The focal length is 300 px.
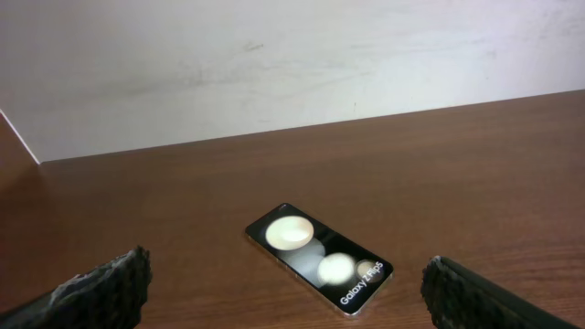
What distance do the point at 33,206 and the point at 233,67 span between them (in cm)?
41.7

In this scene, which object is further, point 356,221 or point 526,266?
point 356,221

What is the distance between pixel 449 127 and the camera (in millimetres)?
526

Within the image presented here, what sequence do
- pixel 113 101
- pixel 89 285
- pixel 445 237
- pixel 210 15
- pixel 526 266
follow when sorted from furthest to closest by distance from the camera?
pixel 113 101
pixel 210 15
pixel 445 237
pixel 526 266
pixel 89 285

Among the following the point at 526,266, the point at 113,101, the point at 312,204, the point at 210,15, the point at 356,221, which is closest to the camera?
the point at 526,266

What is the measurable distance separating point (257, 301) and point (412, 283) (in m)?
0.145

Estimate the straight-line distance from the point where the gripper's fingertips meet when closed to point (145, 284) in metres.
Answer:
0.046

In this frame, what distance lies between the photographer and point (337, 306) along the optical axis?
0.853 feet

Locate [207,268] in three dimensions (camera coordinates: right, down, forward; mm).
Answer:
(-94, 112, 322)

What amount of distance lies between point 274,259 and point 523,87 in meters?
0.618

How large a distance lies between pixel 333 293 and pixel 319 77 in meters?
0.424

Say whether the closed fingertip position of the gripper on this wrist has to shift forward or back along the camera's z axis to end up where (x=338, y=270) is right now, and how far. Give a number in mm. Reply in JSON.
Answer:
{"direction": "forward", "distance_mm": 198}

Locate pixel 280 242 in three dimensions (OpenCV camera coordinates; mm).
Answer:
(-15, 88, 336)

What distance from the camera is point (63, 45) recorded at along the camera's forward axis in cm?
54.5

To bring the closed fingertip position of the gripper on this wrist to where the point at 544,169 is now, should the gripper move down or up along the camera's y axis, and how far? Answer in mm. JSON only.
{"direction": "up", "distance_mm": 28}

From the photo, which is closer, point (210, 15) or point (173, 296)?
point (173, 296)

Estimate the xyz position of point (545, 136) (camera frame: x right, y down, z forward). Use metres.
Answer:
(0.394, -0.045, 0.459)

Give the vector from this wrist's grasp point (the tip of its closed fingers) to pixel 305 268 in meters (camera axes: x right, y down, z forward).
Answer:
(0.014, 0.071, 0.205)

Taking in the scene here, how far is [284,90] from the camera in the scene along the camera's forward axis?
592 millimetres

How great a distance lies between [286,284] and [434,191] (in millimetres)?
225

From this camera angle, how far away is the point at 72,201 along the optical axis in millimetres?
486

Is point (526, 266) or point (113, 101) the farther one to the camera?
point (113, 101)

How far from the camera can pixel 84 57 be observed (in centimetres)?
55.5

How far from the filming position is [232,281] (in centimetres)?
30.3

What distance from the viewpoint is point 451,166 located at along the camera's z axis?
16.63 inches

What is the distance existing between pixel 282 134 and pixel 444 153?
0.294 metres

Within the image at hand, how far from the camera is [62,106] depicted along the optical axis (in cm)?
60.1
